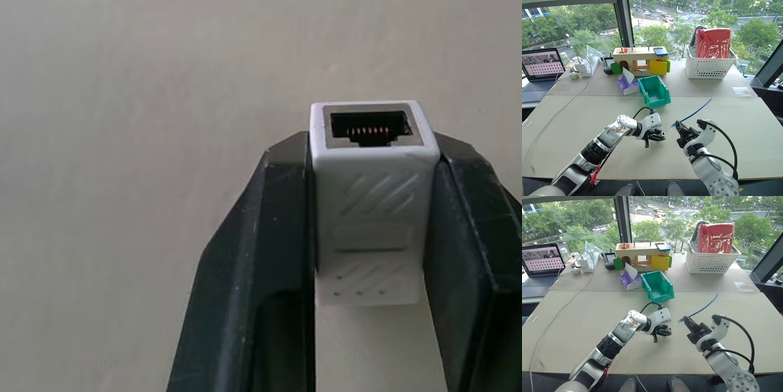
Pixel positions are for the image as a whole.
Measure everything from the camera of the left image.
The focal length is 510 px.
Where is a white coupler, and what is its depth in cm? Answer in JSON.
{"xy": [373, 204], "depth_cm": 8.2}
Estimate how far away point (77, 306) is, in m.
0.099
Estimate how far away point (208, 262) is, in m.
0.066
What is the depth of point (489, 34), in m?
0.132
